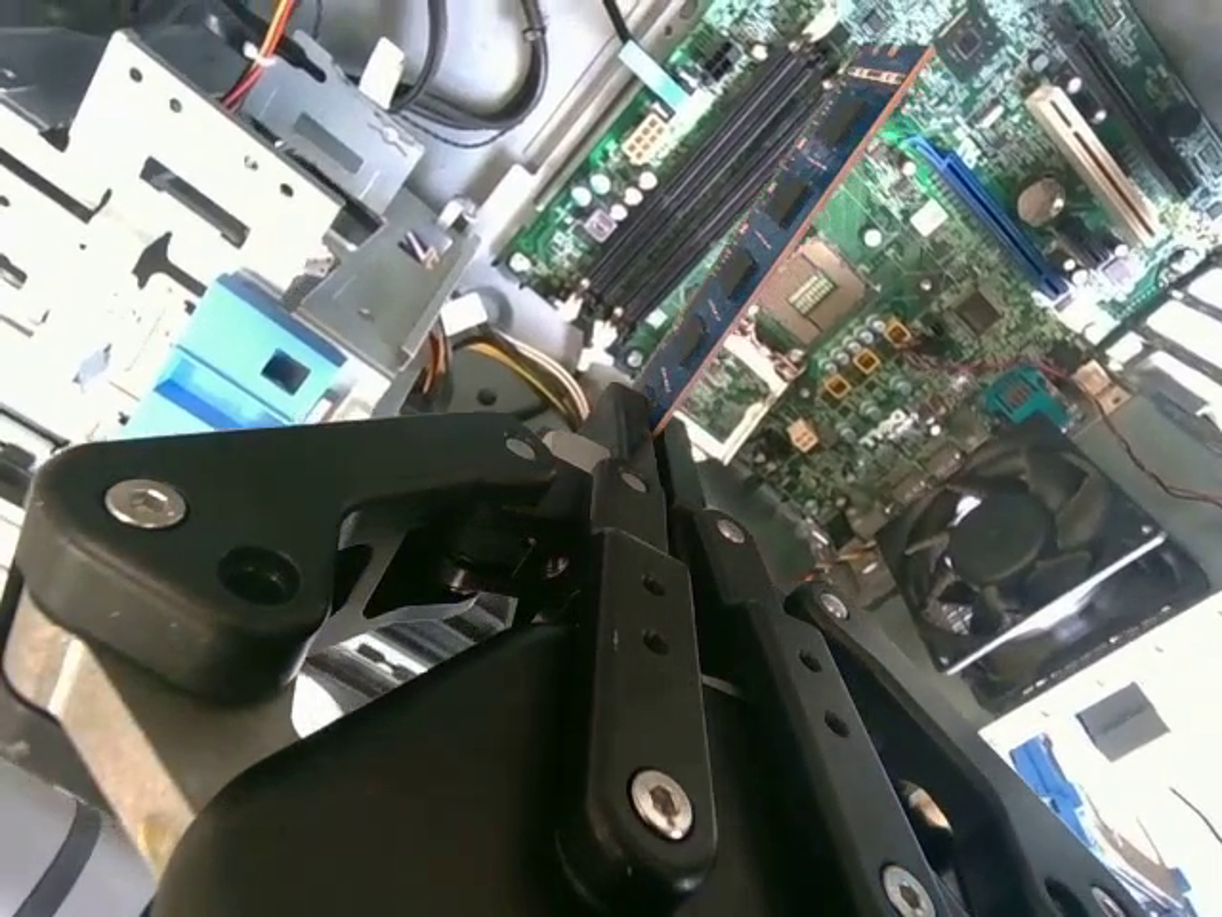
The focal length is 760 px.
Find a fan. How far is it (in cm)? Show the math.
Location: (1011, 537)
Endpoints: (917, 616), (1129, 501)
Size in pixels = sqrt((1129 - 917)**2 + (616 - 501)**2) = 241 px
Physical size ~ 8.9 cm
Depth = focal length * physical size / size in pixels = 760 * 8.9 / 241 = 28.1 cm
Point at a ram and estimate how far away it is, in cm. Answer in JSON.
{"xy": [776, 222], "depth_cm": 15.3}
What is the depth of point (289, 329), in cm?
20.4
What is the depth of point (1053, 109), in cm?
29.8
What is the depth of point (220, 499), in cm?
7.3
